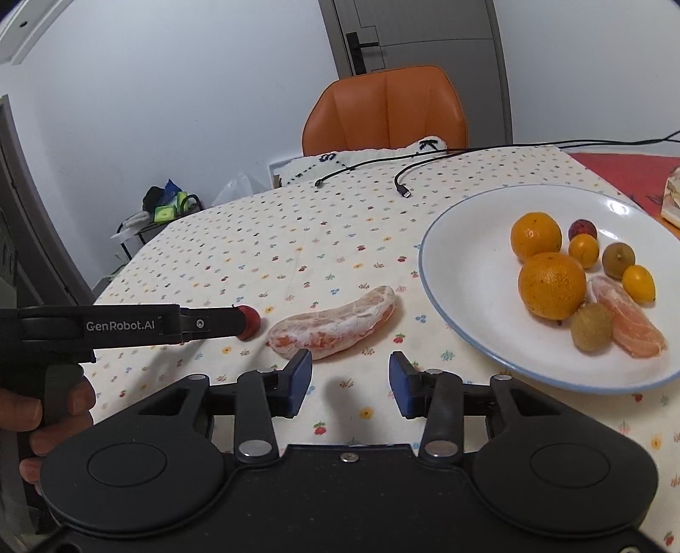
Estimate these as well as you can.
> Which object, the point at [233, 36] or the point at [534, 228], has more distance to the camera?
point at [233, 36]
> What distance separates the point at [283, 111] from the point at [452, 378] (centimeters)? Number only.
174
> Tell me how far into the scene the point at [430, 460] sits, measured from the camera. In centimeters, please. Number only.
5
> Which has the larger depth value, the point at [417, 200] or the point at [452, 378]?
point at [417, 200]
